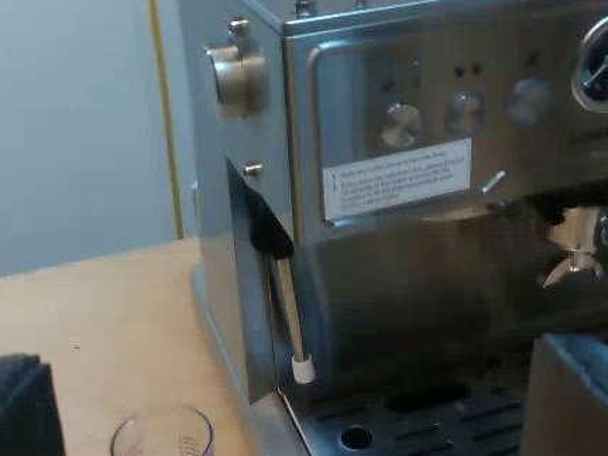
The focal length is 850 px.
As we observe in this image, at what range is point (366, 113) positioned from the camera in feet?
1.144

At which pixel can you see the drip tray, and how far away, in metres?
(430, 446), 0.496 metres

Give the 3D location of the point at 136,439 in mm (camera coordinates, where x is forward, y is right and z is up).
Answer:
(445, -87, -110)

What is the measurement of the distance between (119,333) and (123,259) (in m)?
0.115

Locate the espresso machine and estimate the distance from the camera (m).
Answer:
(445, 178), 0.377 m

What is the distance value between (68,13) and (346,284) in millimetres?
713

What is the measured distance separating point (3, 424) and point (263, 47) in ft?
0.911

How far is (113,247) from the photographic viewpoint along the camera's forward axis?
1.240m

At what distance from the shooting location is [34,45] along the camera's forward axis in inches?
42.48

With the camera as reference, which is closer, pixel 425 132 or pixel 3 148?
pixel 425 132

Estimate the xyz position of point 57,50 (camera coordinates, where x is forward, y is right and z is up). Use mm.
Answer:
(1091, -318, 229)

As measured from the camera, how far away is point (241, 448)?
579mm

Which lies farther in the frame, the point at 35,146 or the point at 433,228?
the point at 35,146

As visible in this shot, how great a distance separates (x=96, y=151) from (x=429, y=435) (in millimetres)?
784

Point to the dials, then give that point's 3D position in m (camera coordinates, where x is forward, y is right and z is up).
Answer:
(466, 113), at (0.365, 0.069, 0.049)

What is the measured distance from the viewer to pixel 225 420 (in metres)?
0.603

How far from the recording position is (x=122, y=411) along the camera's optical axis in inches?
24.26

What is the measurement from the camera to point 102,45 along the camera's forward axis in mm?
1111

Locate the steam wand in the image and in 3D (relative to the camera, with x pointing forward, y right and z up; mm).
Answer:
[287,308], at (494, -10, -46)

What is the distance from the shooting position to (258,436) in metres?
0.520

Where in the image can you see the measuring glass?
(162, 455)

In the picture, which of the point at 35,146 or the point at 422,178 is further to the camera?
the point at 35,146
